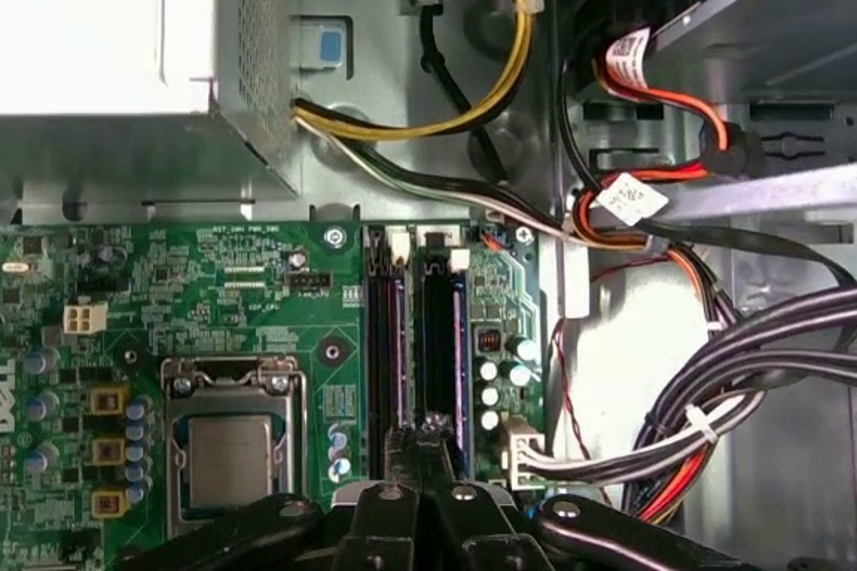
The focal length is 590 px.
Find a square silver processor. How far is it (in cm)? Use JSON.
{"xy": [229, 448], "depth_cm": 21.4}
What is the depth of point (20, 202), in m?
0.22
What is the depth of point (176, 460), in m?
0.21
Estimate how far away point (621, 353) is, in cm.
24.5
